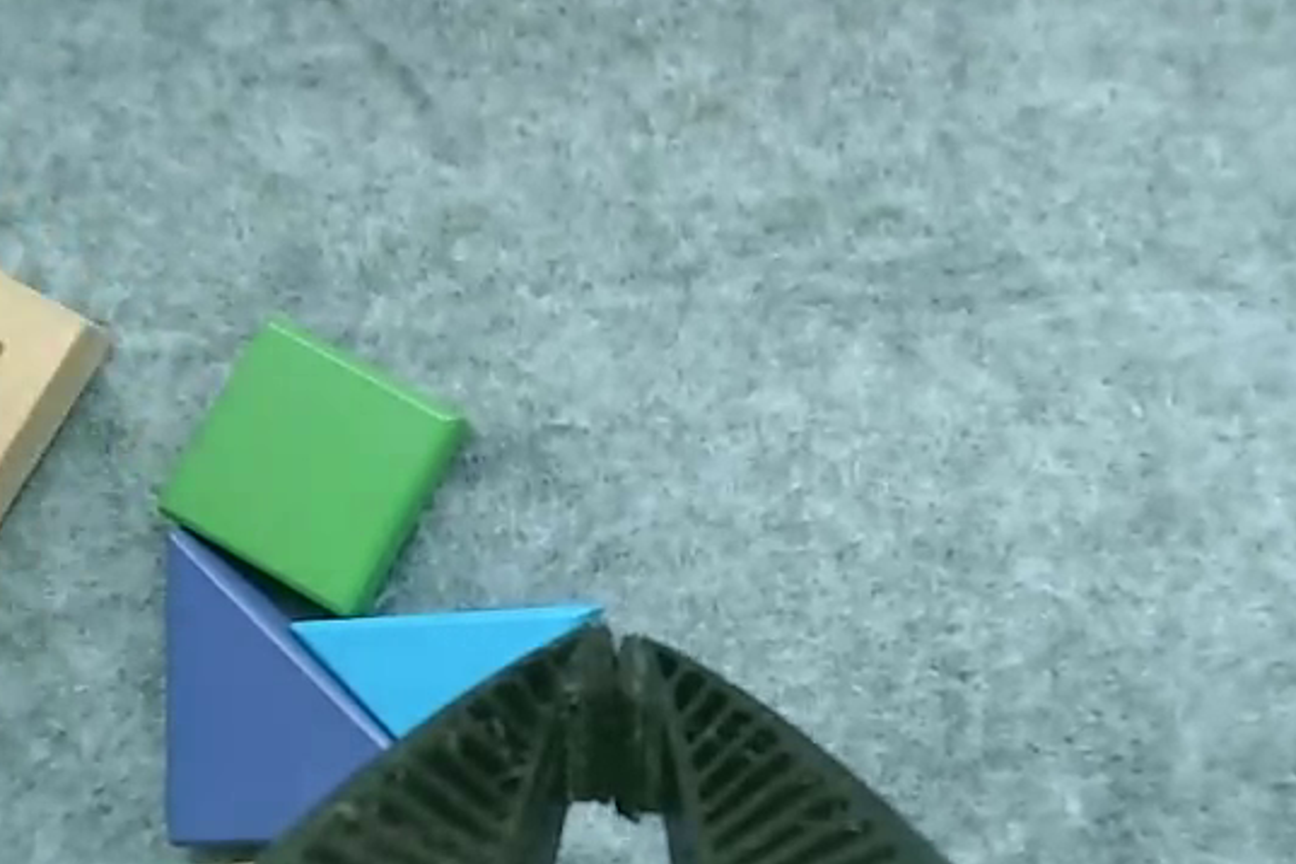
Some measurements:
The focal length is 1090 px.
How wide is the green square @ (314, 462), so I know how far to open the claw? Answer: Something like 3.6 centimeters.
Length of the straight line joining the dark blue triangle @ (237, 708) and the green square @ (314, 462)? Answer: The distance is about 3.8 centimeters.
